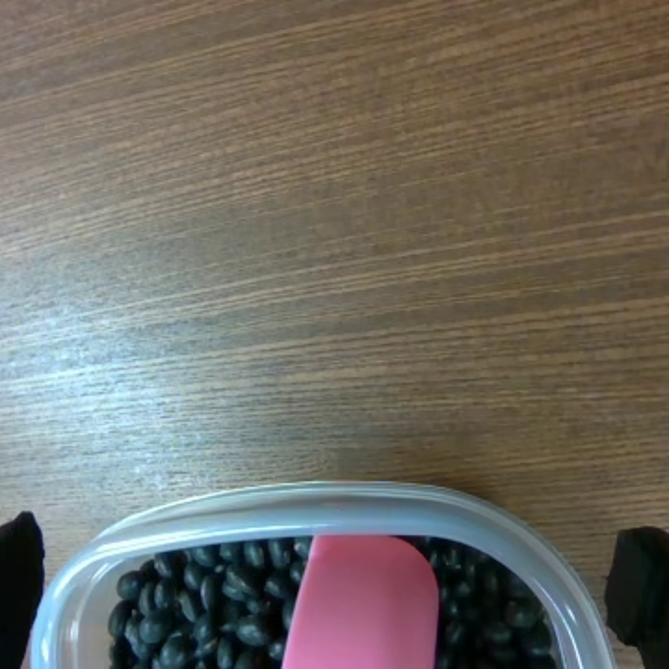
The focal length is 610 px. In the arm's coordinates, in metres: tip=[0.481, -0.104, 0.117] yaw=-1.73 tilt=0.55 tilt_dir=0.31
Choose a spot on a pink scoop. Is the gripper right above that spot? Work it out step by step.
Pink scoop: pixel (365, 616)
Spot straight below the gripper: (399, 483)
Offset right in the picture ≈ -0.007 m
Offset up in the picture ≈ -0.032 m
Picture right, in the arm's axes = (cos(yaw), sin(yaw)) = (cos(-1.73), sin(-1.73)) = (-0.159, -0.987)
Picture up, in the arm's axes = (-sin(yaw), cos(yaw)) = (0.987, -0.159)
Move = offset right · picture right + offset up · picture up = -0.007 · (-0.159, -0.987) + (-0.032) · (0.987, -0.159) = (-0.030, 0.012) m
Target = tip + move = (0.481, -0.104) + (-0.030, 0.012) = (0.451, -0.092) m
Distance to move = √((-0.030)² + 0.012²) = 0.032 m
Lined up (within 0.02 m)? 0.032 ≥ 0.02, so no
